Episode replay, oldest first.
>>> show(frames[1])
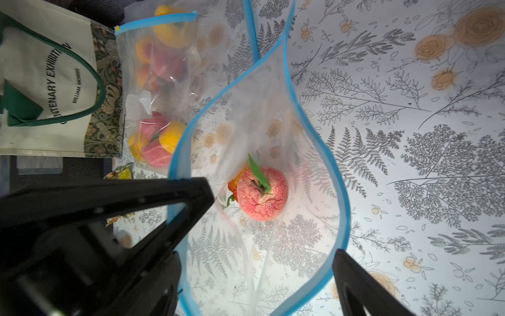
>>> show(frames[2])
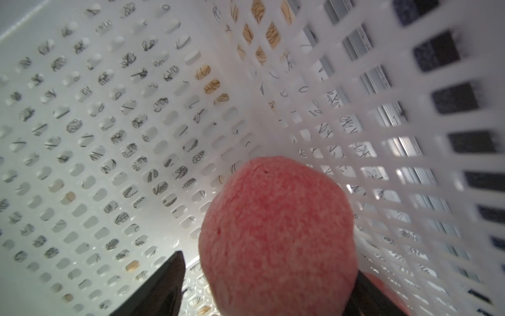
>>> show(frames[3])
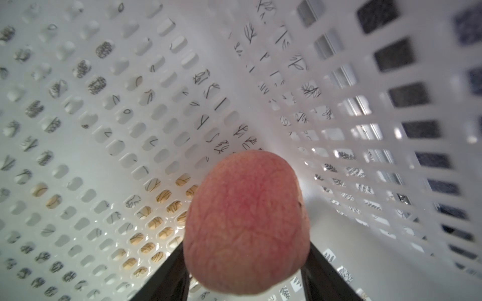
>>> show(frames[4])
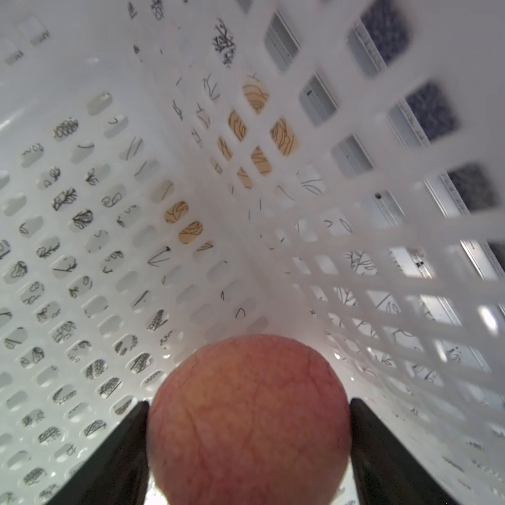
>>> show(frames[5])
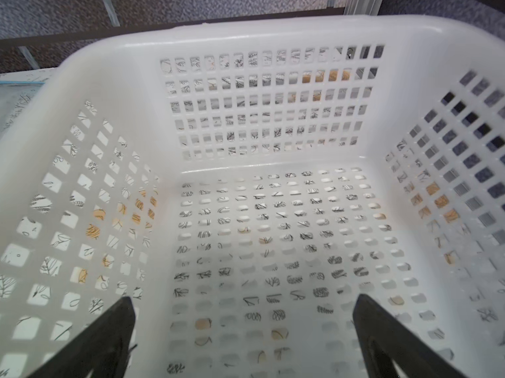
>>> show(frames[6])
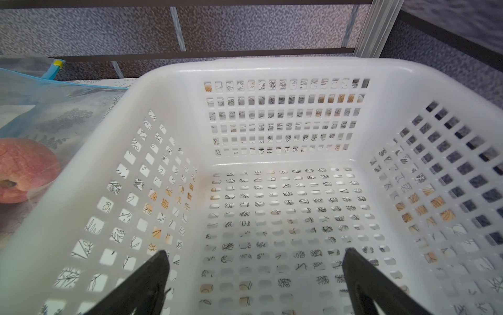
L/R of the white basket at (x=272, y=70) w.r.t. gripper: Right
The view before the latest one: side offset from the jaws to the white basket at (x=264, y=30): Right by 1.6 centimetres
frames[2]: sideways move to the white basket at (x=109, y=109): Left by 9.0 centimetres
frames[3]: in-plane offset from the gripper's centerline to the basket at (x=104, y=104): Left by 7.9 centimetres; up by 6.8 centimetres
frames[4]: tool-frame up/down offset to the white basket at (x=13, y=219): Up by 5.0 centimetres
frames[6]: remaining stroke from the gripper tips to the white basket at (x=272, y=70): 13.3 centimetres
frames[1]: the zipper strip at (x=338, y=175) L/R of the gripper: Right
